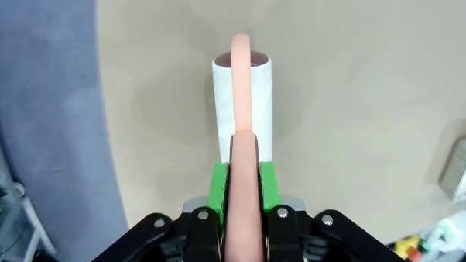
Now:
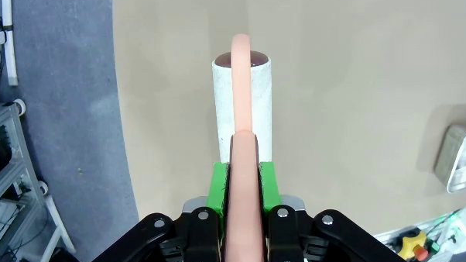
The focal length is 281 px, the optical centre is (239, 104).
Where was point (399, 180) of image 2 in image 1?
[406, 195]
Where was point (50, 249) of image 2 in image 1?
[31, 251]
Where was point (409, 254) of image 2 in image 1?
[403, 255]
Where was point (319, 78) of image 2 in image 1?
[343, 98]
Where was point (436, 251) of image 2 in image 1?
[426, 250]
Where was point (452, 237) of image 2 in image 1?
[442, 236]
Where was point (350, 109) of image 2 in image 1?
[370, 130]
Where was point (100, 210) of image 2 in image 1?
[79, 210]
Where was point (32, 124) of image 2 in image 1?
[5, 123]
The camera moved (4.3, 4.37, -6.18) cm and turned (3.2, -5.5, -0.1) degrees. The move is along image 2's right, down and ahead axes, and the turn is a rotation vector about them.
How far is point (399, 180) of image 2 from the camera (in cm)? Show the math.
Match in image 1: (406, 195)
Lens distortion: too large to triangulate
Estimated depth: about 43.3 cm
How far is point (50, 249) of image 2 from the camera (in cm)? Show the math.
Match in image 1: (31, 251)
Lens distortion: too large to triangulate
Estimated depth: about 120.6 cm
